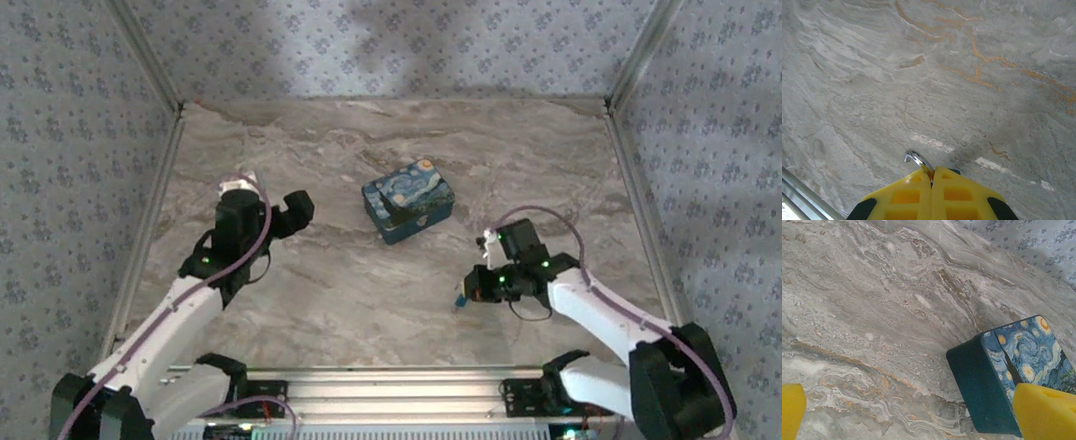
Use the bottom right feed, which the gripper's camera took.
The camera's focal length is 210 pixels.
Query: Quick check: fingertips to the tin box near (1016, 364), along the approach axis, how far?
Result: 0.152 m along the approach axis.
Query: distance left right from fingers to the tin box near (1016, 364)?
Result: My estimate is 0.141 m right.
